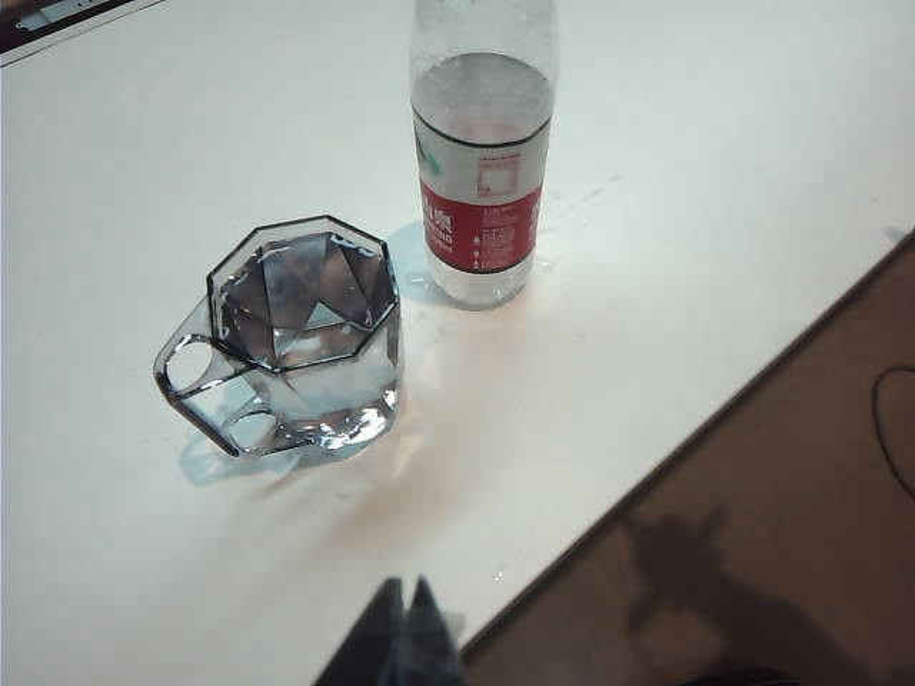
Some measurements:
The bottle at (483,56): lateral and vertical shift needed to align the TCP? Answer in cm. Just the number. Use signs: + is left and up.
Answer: (-1.3, 5.4)
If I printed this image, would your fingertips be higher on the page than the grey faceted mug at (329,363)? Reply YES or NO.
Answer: NO
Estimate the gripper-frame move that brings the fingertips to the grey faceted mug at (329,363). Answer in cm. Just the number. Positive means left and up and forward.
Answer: (4.9, -5.4, 15.9)
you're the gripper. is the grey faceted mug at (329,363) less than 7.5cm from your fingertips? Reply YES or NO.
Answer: NO
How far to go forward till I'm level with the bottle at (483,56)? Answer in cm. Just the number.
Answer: 22.0
